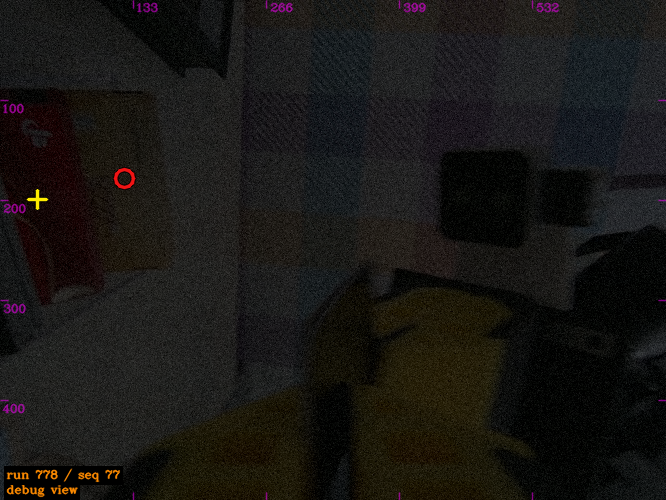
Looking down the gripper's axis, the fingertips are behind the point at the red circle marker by 12.3 centimeters.
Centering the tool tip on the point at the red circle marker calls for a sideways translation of 9.8 centimeters left.
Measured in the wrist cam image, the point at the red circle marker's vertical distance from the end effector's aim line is 1.8 centimeters up.
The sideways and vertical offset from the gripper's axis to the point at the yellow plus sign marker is 11.9 centimeters left and 1.9 centimeters up.
